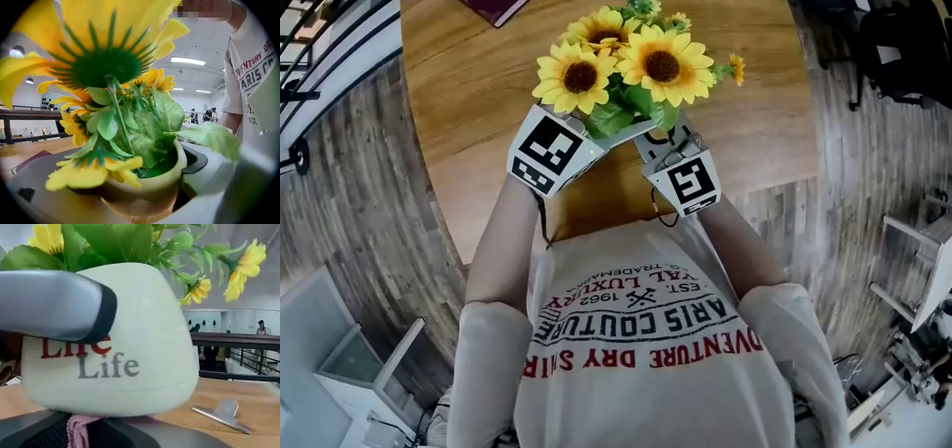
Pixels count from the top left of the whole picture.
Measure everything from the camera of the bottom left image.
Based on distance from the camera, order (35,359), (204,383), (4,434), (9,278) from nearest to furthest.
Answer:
(4,434), (9,278), (35,359), (204,383)

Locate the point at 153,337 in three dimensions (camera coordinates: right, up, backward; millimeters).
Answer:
(6, -1, -69)

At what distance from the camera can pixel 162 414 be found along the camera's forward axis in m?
0.39

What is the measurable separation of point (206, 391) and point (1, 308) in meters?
0.68

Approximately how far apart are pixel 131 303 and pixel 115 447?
6.6 centimetres

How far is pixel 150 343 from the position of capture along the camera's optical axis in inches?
2.67

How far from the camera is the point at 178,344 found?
0.246 feet

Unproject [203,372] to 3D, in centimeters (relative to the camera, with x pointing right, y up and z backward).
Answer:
(38.5, -20.8, -85.6)

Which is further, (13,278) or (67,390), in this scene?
(67,390)

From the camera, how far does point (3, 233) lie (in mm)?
1269

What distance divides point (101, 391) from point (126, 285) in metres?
0.05

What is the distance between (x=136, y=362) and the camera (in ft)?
0.21

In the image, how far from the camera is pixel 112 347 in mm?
63

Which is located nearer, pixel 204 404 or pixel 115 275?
pixel 115 275

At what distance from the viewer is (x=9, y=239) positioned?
4.633ft

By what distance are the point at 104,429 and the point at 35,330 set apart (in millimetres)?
61

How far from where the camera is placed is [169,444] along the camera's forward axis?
4.4cm

